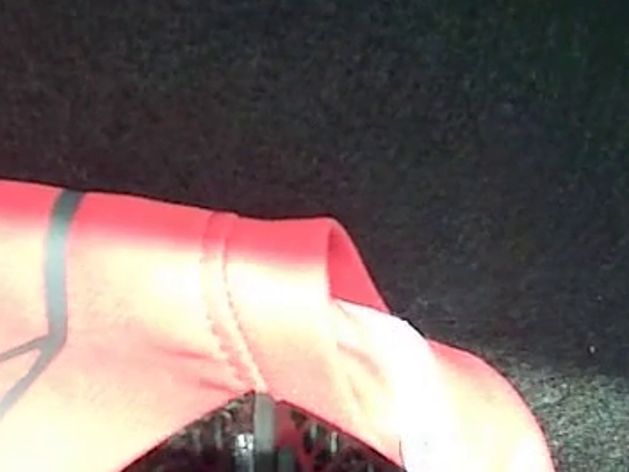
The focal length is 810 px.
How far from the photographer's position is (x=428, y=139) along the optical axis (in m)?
0.163

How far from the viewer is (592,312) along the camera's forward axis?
0.166 m

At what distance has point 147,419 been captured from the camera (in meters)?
0.133

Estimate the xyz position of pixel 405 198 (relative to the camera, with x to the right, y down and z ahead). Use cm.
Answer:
(1.8, -0.7, 16.3)

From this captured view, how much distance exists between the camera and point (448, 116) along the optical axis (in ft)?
0.534

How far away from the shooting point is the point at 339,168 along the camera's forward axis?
16.3 centimetres

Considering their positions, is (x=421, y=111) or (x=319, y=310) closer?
(x=319, y=310)

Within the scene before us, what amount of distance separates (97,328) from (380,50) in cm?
7.7

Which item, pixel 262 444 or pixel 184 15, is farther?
pixel 184 15

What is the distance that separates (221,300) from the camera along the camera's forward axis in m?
0.125

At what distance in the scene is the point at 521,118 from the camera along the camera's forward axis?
16.3cm

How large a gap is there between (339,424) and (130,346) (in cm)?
3.6

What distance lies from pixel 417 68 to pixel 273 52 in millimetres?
29

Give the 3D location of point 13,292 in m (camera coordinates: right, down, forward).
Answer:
(-0.048, 0.009, 0.129)

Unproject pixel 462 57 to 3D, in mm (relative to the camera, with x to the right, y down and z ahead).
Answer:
(29, -35, 162)

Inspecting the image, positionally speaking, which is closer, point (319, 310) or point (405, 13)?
point (319, 310)

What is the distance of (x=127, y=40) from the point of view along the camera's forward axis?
16.0 cm

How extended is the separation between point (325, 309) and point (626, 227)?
75 mm

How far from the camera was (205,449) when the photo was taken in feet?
0.382

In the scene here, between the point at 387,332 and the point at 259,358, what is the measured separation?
0.021 m

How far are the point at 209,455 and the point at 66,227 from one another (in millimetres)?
43
